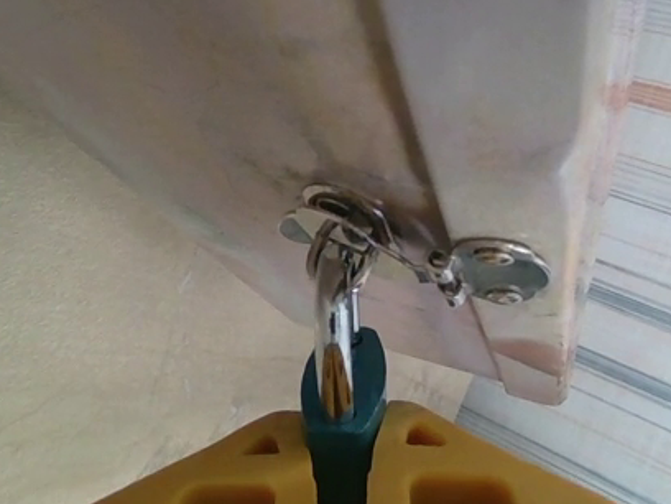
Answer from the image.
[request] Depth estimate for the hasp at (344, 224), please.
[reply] 8.1 cm.
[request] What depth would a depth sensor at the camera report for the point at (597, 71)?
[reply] 4.9 cm.
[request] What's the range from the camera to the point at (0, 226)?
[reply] 13.9 cm.
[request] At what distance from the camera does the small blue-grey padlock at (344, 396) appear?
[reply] 7.8 cm.
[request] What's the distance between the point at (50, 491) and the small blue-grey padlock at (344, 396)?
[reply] 14.6 cm.
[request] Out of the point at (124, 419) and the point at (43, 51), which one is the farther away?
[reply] The point at (124, 419).
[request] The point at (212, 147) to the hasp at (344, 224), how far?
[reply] 2.2 cm.
